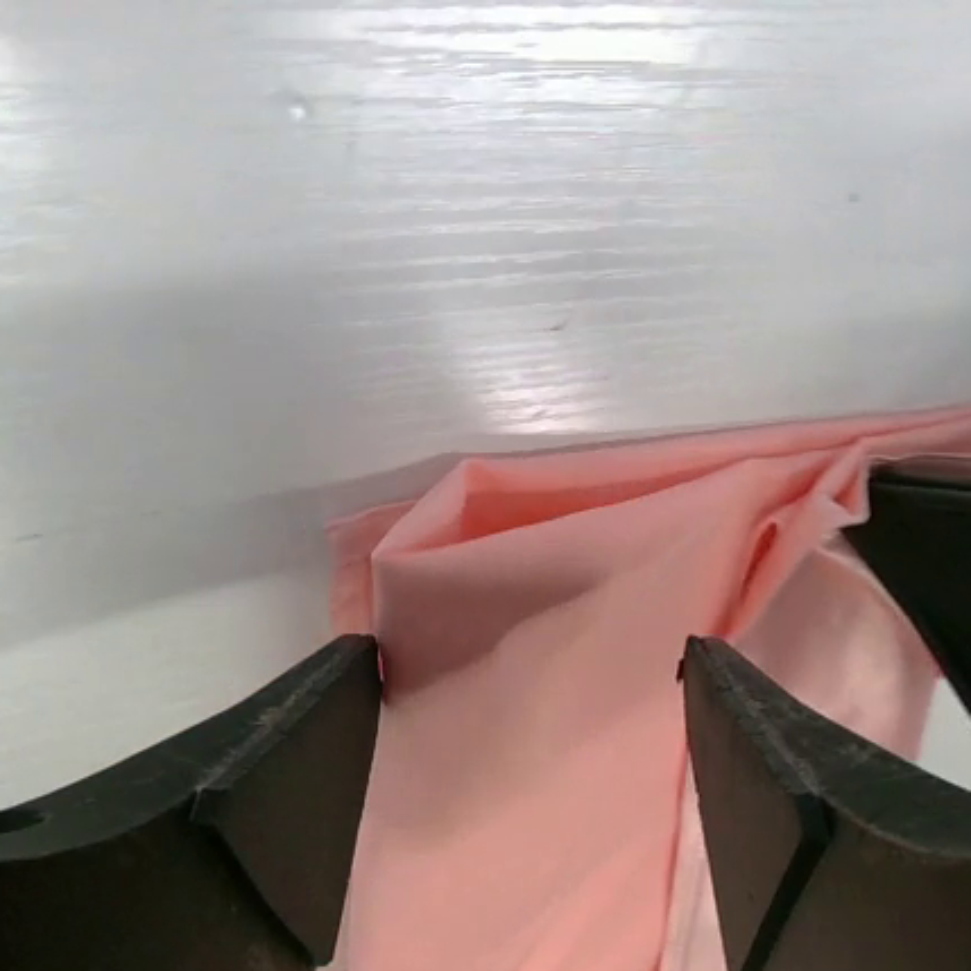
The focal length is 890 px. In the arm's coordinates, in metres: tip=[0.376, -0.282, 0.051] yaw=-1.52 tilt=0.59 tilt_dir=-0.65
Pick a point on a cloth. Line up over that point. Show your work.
Cloth: at (530, 929)
Spot straight below the gripper: (476, 580)
Offset right in the image ~ 0.011 m
Offset up in the image ~ -0.106 m
Image right, in the arm's axes = (cos(yaw), sin(yaw)) = (cos(-1.52), sin(-1.52)) = (0.051, -0.999)
Image up, in the arm's axes = (-sin(yaw), cos(yaw)) = (0.999, 0.051)
Move = offset right * image right + offset up * image up = 0.011 * (0.051, -0.999) + (-0.106) * (0.999, 0.051) = (-0.105, -0.016) m
Goal = tip + move = (0.376, -0.282) + (-0.105, -0.016) = (0.271, -0.298) m
Length of the move = sqrt((-0.105)**2 + (-0.016)**2) = 0.106 m
Lined up before the move (within 0.02 m)? 0.106 >= 0.02, so no
